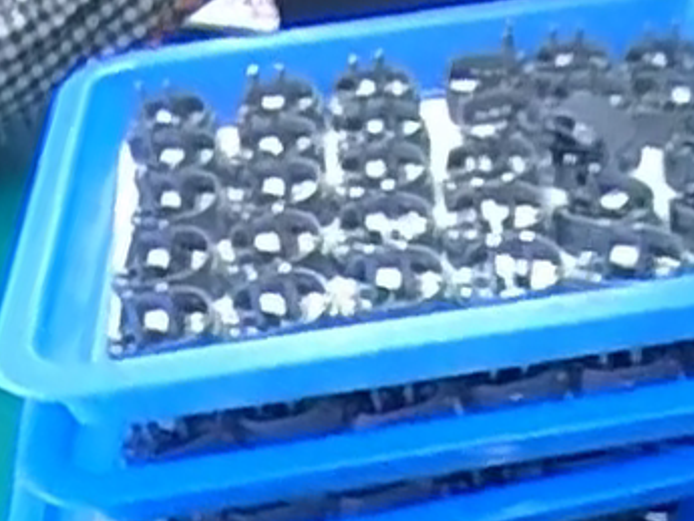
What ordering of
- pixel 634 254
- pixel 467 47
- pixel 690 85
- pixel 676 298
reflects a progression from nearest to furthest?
pixel 676 298, pixel 634 254, pixel 690 85, pixel 467 47

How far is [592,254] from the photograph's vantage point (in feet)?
1.160

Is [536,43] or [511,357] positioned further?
[536,43]

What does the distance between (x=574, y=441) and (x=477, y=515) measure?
1.33 inches

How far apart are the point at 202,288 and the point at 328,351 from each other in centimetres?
6.5

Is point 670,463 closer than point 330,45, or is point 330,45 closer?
point 670,463

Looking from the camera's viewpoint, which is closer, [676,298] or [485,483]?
[676,298]

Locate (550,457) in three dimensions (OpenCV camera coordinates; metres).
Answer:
(0.052, 0.050, 0.355)

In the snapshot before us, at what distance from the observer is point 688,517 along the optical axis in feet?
1.260

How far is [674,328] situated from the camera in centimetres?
32.4

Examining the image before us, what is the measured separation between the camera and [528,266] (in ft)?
1.164

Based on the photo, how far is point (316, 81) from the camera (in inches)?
17.81

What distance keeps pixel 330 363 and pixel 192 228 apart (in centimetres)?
8.2

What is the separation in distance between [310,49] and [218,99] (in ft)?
0.113

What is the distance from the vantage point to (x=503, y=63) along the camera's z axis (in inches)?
17.34

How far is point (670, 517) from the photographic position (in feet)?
1.267

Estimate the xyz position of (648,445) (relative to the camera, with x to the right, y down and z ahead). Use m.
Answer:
(0.077, 0.047, 0.354)

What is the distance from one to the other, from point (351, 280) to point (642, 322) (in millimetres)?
80

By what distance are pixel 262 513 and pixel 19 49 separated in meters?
0.360

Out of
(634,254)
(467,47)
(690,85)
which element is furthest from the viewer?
(467,47)

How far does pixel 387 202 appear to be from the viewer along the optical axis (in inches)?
15.06

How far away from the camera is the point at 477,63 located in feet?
1.467

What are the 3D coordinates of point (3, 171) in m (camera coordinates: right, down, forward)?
(-0.168, -0.044, 0.690)
